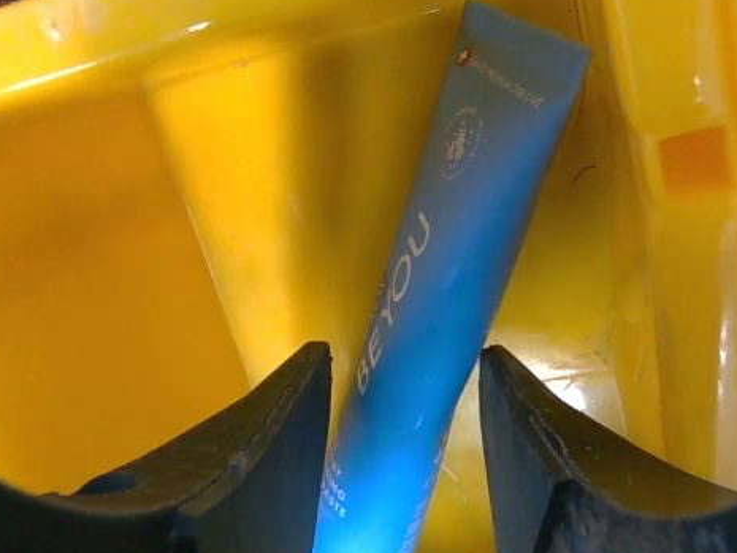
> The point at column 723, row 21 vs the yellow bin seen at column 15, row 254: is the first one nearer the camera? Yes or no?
yes
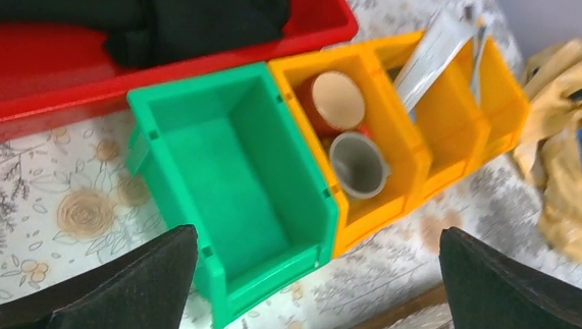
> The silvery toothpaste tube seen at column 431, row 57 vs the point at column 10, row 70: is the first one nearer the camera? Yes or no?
no
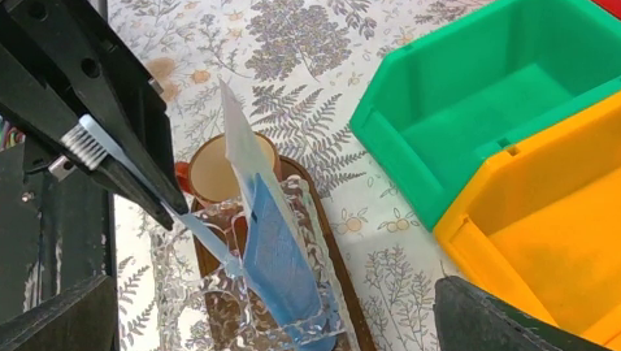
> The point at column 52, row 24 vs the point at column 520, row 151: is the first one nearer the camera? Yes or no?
yes
